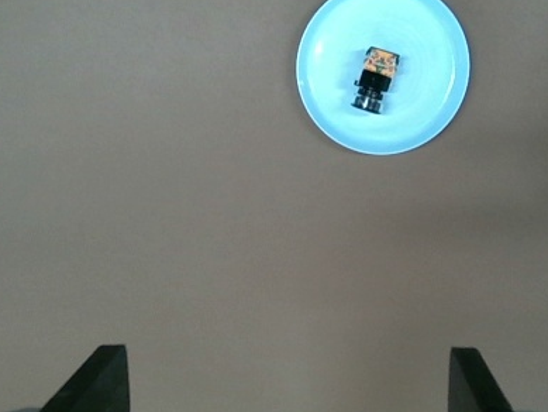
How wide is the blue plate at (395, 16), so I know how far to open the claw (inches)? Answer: roughly 7.3 in
